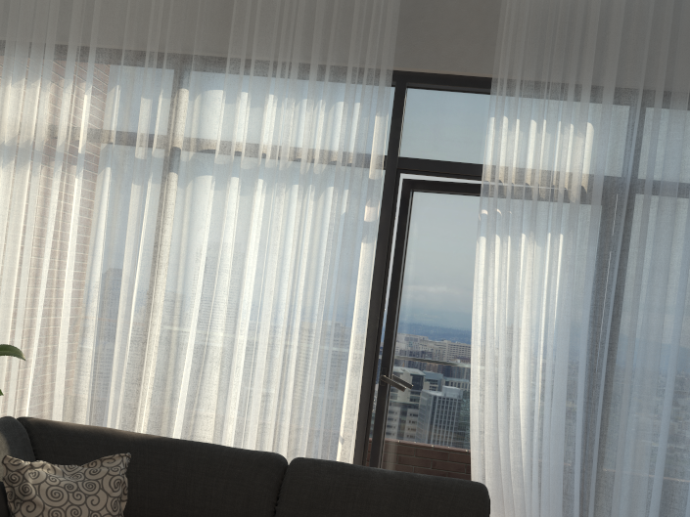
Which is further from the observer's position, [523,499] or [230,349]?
[230,349]

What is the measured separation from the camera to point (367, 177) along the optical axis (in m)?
4.42

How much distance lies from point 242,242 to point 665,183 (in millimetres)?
2029

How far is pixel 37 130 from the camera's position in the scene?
4.46 meters

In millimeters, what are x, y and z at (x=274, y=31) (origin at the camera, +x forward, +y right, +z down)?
(4400, -356, -1138)

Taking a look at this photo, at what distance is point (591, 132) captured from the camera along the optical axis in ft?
14.0

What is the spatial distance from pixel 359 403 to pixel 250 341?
657 mm

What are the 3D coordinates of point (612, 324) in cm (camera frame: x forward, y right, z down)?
(424, 129, 32)

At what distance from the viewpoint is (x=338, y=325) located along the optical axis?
4.24 metres

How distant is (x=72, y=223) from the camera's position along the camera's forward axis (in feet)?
14.5

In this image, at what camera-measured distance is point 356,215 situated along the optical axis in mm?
4291

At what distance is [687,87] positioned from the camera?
4133 millimetres

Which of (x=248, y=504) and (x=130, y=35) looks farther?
(x=130, y=35)

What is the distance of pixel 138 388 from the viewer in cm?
438

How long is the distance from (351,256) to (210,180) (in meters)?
0.86

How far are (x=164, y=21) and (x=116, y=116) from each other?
1.91 ft

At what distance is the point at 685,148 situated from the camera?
4180 millimetres

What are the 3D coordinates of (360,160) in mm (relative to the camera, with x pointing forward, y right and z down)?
(4282, 75, -478)

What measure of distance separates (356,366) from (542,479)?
101 cm

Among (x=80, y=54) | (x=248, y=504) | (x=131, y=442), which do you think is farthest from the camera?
(x=80, y=54)

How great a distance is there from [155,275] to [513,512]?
6.87 feet

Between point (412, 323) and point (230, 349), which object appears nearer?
point (230, 349)

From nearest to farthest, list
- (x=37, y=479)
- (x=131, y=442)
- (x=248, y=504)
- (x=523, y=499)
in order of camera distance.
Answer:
(x=37, y=479), (x=248, y=504), (x=131, y=442), (x=523, y=499)
